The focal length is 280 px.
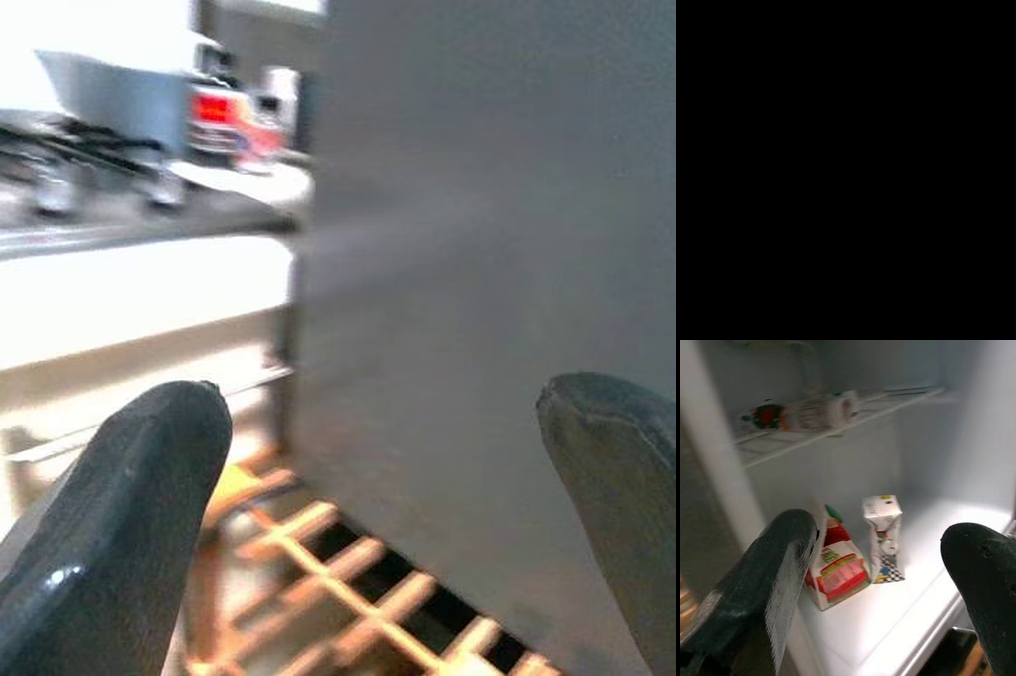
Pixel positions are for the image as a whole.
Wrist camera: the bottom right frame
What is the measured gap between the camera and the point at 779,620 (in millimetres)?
67

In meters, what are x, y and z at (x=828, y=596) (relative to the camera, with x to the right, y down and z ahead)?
(-0.023, 0.105, 0.334)

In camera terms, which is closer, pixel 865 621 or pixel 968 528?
pixel 968 528

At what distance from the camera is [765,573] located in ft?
0.212

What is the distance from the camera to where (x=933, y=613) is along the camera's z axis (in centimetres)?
30.9

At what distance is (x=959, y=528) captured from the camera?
92mm

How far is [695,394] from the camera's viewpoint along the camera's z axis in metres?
0.123

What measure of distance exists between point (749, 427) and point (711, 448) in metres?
0.244

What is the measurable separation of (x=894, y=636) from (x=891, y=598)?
0.153ft

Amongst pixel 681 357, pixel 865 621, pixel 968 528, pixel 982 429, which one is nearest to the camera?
pixel 968 528

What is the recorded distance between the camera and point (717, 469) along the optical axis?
0.450 ft

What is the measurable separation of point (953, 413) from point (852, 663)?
372mm

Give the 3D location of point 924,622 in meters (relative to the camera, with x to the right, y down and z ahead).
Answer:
(0.083, 0.124, 0.303)

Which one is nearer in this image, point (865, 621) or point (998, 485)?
point (865, 621)

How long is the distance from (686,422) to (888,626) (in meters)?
0.272

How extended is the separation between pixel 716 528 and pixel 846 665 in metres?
0.207

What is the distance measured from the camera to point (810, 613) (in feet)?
1.093

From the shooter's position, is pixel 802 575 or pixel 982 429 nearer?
pixel 802 575

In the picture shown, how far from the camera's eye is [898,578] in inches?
13.87

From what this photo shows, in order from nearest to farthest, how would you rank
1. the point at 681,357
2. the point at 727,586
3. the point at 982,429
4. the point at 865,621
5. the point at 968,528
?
the point at 727,586 → the point at 968,528 → the point at 681,357 → the point at 865,621 → the point at 982,429

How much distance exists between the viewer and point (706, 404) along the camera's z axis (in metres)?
0.127

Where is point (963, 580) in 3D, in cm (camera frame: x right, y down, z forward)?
(3.6, 2.3, 8.7)
